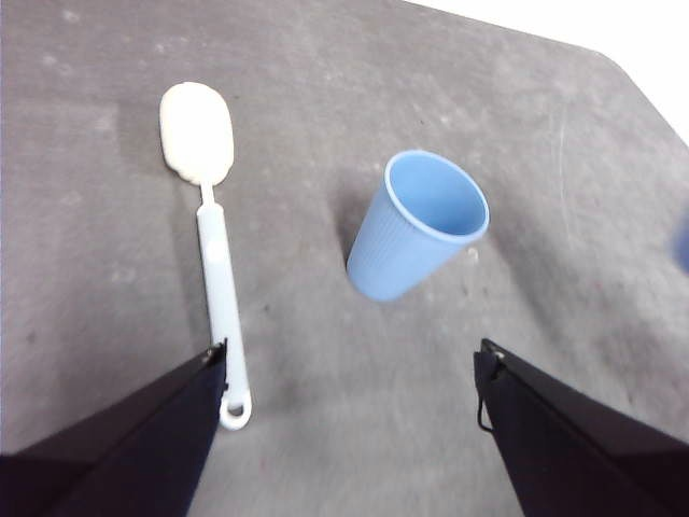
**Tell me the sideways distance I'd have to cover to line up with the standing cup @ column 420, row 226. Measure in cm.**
4.4 centimeters right

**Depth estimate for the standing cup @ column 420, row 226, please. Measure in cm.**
31.6 centimeters

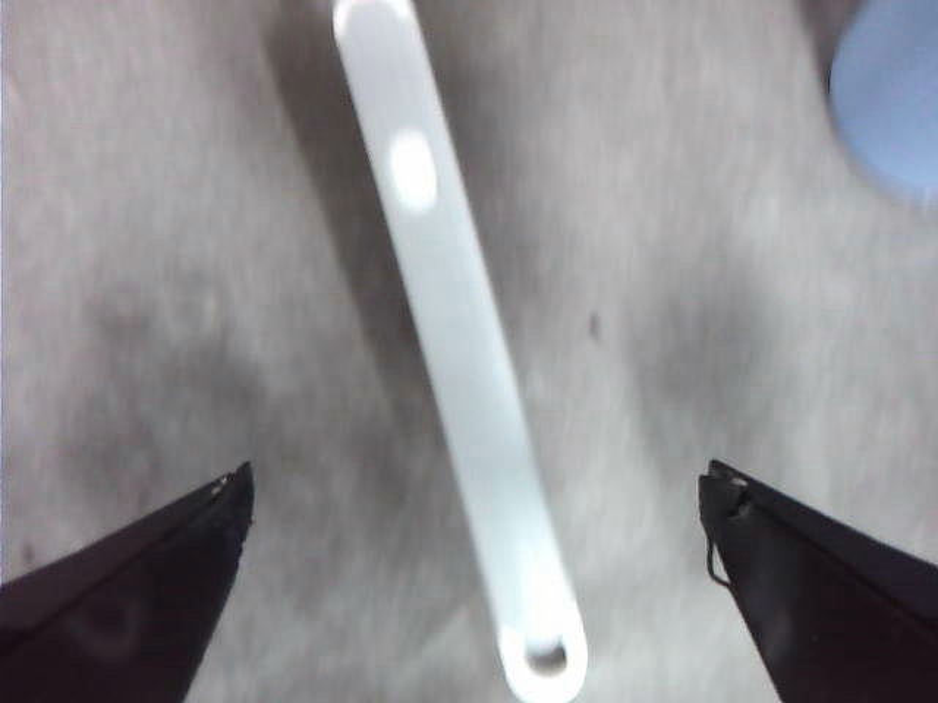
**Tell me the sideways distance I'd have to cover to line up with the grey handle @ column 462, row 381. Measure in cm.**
0.4 centimeters left

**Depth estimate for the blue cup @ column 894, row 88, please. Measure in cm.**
14.6 centimeters

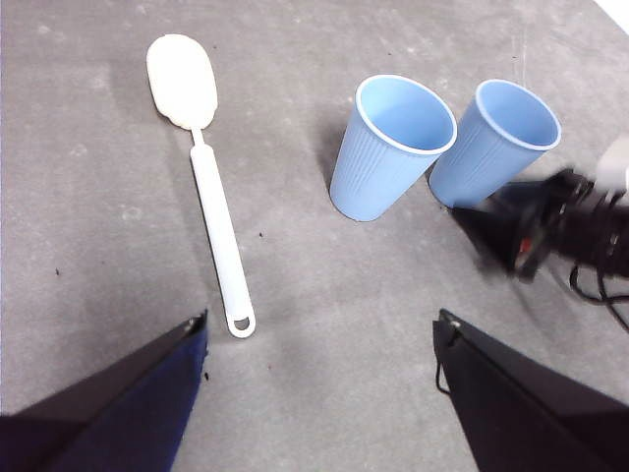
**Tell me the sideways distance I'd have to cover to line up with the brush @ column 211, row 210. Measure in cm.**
8.6 centimeters left

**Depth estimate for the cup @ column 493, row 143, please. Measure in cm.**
37.0 centimeters

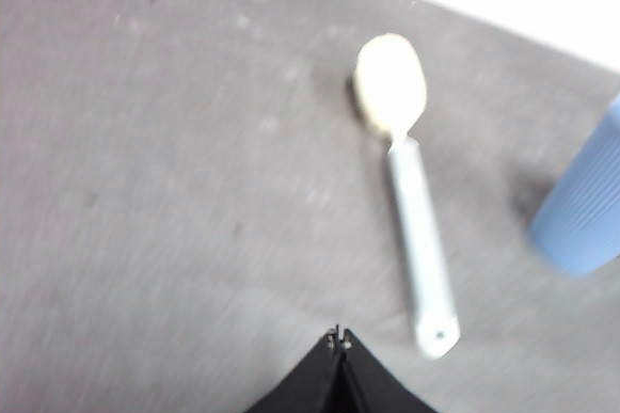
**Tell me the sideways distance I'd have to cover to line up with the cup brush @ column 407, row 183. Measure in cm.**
4.5 centimeters right

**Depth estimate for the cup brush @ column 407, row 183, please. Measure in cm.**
32.1 centimeters

